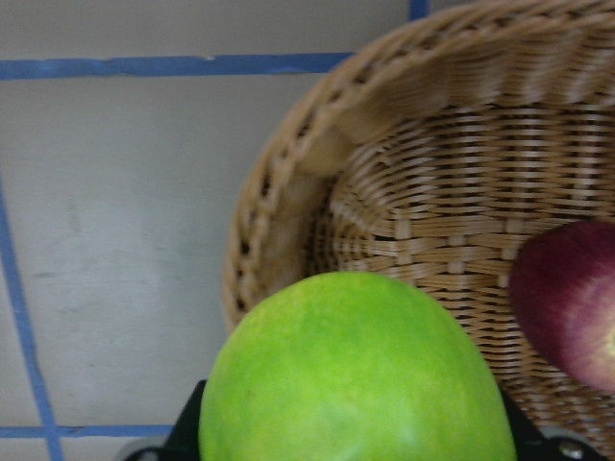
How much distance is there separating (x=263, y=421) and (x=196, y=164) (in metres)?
0.171

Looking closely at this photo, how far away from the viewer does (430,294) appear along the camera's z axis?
0.246m

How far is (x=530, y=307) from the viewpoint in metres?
0.218

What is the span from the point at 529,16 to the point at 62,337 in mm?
300

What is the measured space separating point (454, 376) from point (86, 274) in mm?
230

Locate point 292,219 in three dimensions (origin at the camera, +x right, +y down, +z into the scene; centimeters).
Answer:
(-0.8, -0.6, 22.3)

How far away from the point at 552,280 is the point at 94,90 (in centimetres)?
24.6

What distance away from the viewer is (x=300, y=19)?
0.723ft

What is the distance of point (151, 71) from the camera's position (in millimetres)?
228

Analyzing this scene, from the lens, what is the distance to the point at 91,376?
0.289 m

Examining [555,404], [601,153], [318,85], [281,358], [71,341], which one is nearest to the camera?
[281,358]

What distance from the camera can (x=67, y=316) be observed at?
275mm

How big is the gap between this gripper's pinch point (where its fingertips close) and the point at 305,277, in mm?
93

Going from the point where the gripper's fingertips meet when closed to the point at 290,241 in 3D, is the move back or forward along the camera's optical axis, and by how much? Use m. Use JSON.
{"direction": "forward", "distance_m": 0.070}

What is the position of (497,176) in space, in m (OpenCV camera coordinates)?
(0.095, -0.028, 0.227)

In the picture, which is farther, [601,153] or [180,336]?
[180,336]

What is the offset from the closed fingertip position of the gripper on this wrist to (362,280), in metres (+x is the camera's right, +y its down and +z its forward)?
(0.003, -0.043, -0.032)

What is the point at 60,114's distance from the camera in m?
0.236

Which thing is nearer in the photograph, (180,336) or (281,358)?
(281,358)

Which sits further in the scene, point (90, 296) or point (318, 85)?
point (90, 296)

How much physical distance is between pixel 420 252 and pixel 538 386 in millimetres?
112

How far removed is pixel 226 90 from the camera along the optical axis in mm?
231

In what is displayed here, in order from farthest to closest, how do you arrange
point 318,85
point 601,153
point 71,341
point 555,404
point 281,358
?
1. point 71,341
2. point 555,404
3. point 601,153
4. point 318,85
5. point 281,358

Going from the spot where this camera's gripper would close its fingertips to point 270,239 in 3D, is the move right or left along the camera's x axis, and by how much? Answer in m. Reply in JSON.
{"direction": "left", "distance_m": 0.030}

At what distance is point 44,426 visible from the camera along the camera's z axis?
0.303 meters

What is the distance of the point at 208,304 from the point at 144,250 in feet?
0.162

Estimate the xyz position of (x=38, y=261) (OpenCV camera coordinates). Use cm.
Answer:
(-16.0, 1.8, 26.3)
